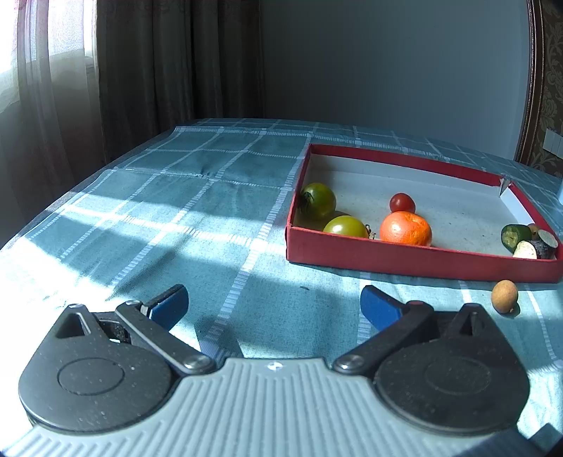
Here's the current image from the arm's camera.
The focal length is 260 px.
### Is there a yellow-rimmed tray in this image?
No.

### Find the red tray and give the pixel.
(405,255)

### Is a red cherry tomato visible?
Yes.

